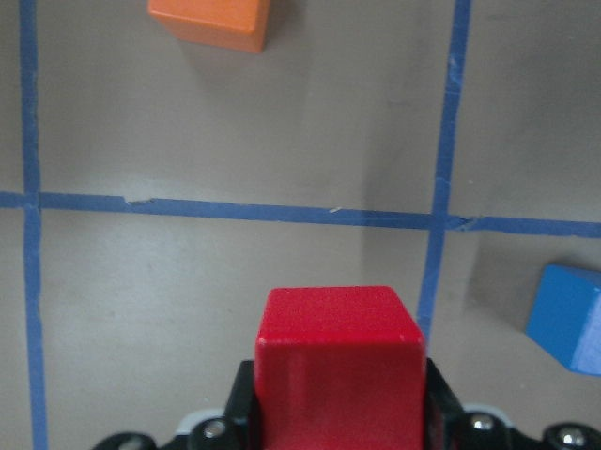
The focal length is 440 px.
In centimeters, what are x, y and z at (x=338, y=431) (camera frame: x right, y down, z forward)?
(1.0, 6.0, 12.6)

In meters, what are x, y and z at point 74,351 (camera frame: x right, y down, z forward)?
(-0.145, 0.081, 0.278)

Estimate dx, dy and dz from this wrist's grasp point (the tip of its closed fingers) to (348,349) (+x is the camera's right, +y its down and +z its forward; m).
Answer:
(0.001, -0.023, -0.037)

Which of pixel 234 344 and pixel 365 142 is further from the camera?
pixel 234 344

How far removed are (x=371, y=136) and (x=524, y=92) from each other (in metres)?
0.093

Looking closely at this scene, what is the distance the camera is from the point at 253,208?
26.4 cm

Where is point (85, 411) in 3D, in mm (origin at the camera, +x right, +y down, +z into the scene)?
(-142, 123, 286)

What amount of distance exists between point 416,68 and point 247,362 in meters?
0.189

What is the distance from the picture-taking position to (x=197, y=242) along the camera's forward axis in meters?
0.267

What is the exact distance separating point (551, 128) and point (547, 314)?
0.111m

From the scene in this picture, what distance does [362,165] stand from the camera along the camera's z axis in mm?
260

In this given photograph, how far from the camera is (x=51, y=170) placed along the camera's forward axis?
0.845 feet

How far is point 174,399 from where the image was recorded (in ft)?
0.938

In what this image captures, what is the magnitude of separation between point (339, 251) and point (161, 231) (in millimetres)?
109

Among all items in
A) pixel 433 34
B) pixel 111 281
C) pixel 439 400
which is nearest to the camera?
pixel 439 400

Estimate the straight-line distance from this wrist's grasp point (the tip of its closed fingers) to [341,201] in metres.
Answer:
0.127

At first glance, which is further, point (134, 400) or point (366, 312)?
point (134, 400)

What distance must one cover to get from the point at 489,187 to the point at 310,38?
0.137 metres

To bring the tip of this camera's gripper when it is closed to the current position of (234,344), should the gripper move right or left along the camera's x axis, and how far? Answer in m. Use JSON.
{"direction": "left", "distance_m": 0.055}

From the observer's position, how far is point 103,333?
10.89 inches

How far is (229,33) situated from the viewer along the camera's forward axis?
0.686ft

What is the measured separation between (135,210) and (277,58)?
0.123 meters

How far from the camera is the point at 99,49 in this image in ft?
0.806

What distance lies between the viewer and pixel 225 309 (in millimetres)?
275

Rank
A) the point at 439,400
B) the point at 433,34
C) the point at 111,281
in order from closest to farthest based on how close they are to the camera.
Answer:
the point at 439,400 → the point at 433,34 → the point at 111,281

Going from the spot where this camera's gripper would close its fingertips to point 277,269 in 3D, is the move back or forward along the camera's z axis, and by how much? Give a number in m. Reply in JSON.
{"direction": "forward", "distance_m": 0.111}

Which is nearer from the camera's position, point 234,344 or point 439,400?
point 439,400
